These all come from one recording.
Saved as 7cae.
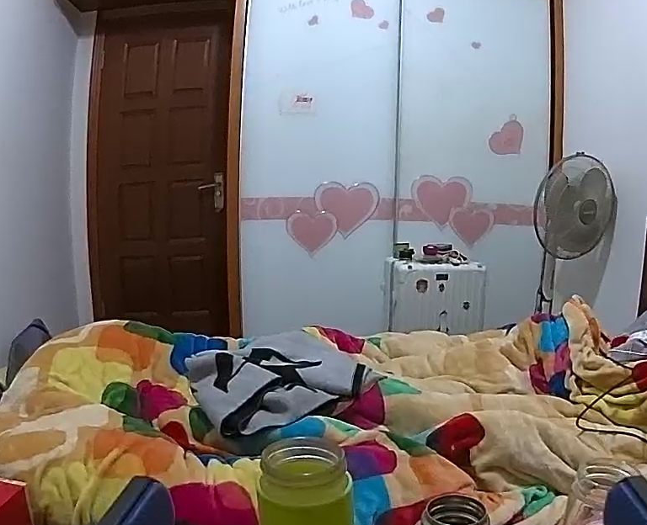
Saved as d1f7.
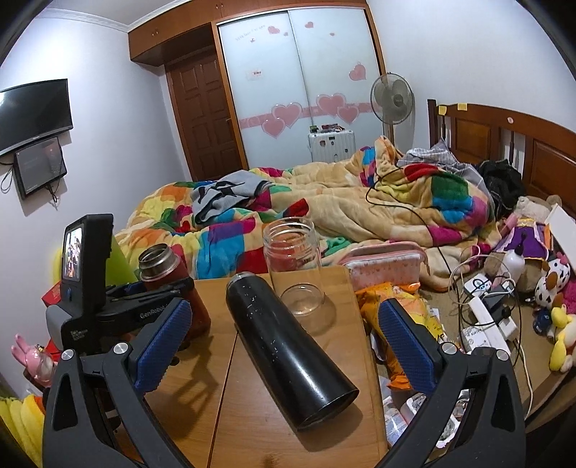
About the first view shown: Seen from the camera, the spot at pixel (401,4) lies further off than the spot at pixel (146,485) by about 2.13m.
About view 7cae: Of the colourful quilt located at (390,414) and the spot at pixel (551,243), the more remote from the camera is the spot at pixel (551,243).
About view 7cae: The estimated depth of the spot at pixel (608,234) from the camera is 1.99m.
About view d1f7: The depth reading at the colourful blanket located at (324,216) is 0.61m.
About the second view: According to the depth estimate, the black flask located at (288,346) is 0.18m from the camera.
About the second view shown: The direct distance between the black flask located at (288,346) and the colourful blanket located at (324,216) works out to 0.47m.
